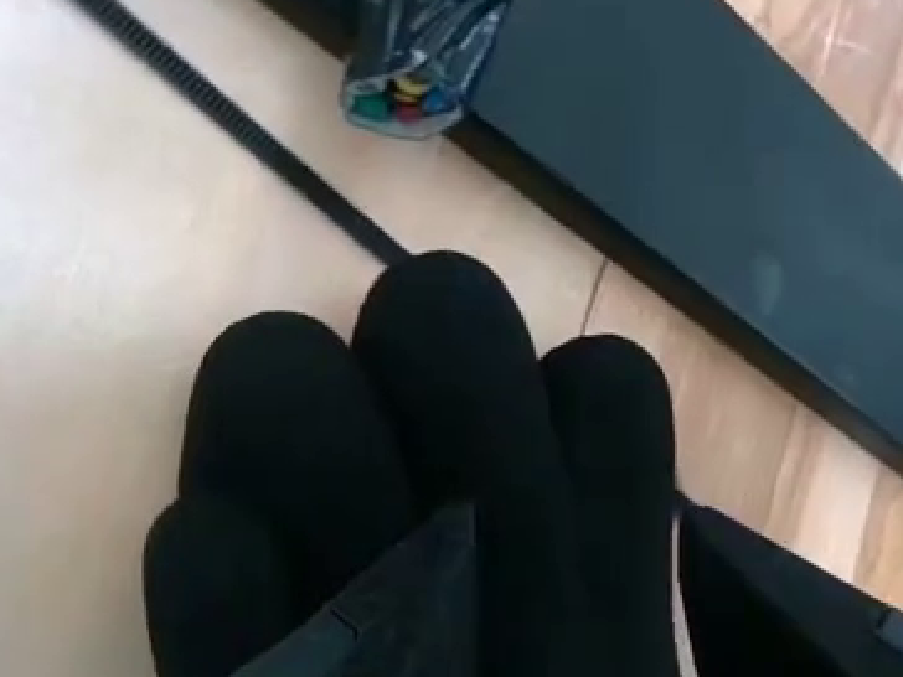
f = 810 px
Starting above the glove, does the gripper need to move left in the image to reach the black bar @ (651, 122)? no
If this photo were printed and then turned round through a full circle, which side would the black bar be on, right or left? right
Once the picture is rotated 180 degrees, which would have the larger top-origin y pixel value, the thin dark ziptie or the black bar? the black bar
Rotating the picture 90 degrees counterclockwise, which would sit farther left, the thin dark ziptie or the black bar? the black bar
